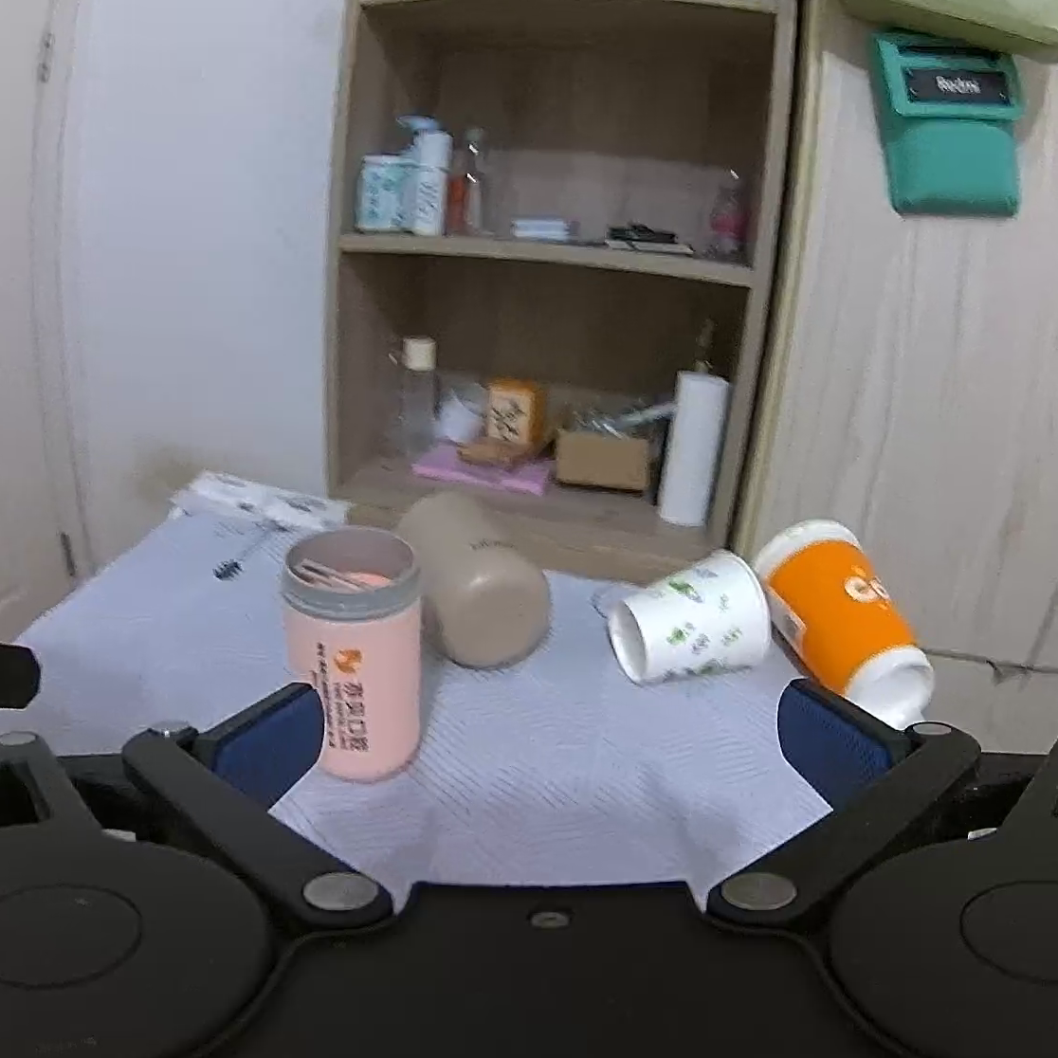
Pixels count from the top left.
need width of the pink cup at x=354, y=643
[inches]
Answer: Close to 2.3 inches.
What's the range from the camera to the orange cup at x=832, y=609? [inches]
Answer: Somewhere near 16.2 inches.
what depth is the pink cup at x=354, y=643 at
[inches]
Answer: 10.9 inches from the camera.
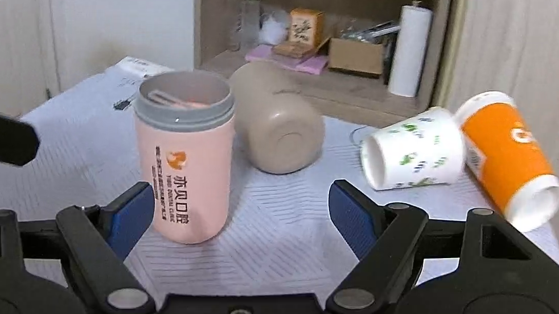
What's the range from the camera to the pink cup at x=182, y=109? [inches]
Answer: Somewhere near 8.2 inches.
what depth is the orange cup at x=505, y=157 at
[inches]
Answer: 11.2 inches from the camera.
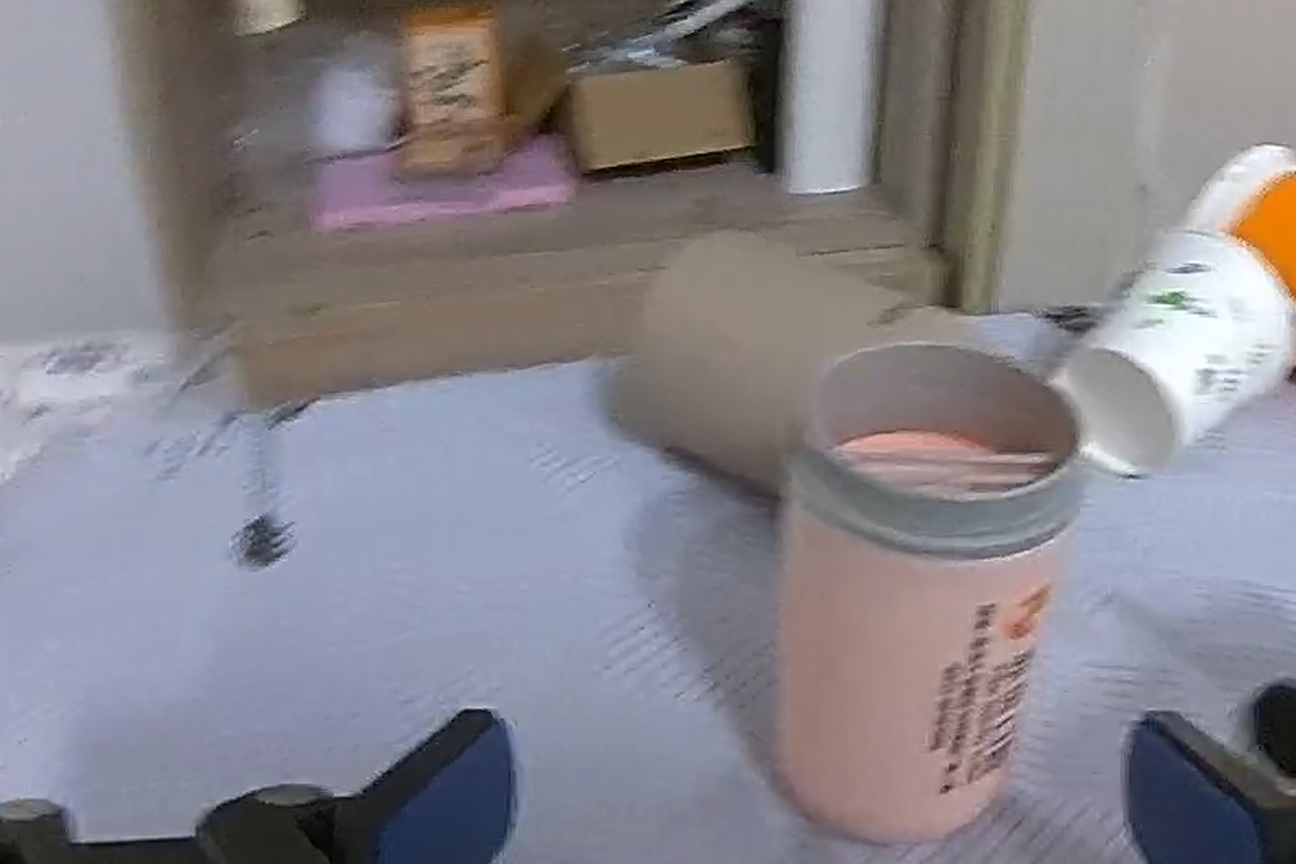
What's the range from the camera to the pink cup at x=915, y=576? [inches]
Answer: Somewhere near 9.3 inches.
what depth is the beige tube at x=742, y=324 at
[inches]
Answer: 14.8 inches from the camera.
